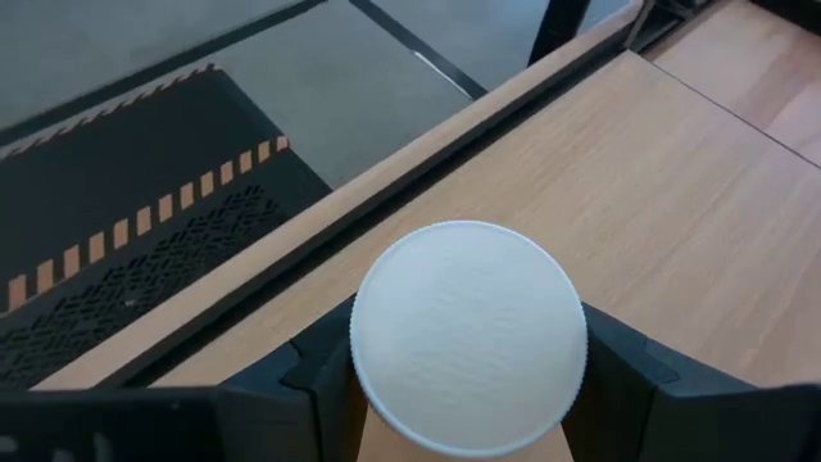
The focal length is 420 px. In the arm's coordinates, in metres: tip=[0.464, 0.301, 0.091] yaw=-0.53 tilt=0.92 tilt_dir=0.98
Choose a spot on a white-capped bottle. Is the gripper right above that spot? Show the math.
White-capped bottle: at (468, 336)
Where the gripper would land: (452, 307)
Error right in the image ≈ -0.002 m
Error up in the image ≈ -0.018 m
Image right, in the arm's axes = (cos(yaw), sin(yaw)) = (cos(-0.53), sin(-0.53)) = (0.863, -0.506)
Image up, in the arm's axes = (-sin(yaw), cos(yaw)) = (0.506, 0.863)
Move = error right × image right + error up × image up = -0.002 × (0.863, -0.506) + (-0.018) × (0.506, 0.863) = (-0.011, -0.015) m
New position = tip + move = (0.464, 0.301) + (-0.011, -0.015) = (0.453, 0.286) m
Length of the move = √((-0.011)² + (-0.015)²) = 0.019 m
Lined up (within 0.02 m)? 0.019 < 0.02, so yes
